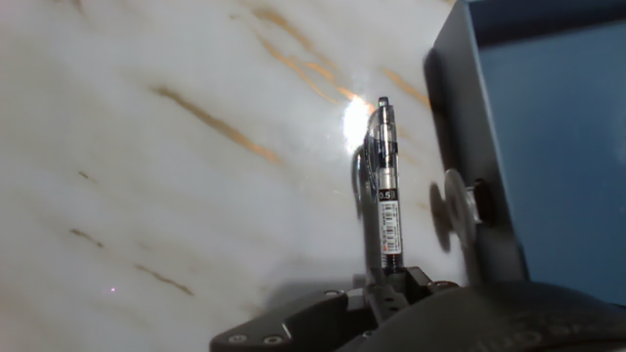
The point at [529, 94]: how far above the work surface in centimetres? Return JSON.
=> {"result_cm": 0.0}
